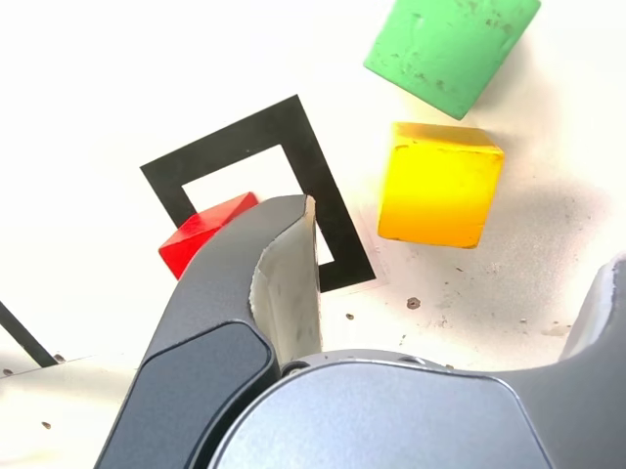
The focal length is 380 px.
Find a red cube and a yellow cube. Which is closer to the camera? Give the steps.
Red cube: pixel (205, 224), depth ≈ 18.5 cm
Yellow cube: pixel (444, 168), depth ≈ 13.9 cm
Comparison: 13.9 < 18.5
Closer to the camera: yellow cube
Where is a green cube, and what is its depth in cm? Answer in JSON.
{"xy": [440, 49], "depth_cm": 12.3}
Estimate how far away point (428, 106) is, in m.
0.17
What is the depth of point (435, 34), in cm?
12.1
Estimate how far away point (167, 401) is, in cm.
6.2
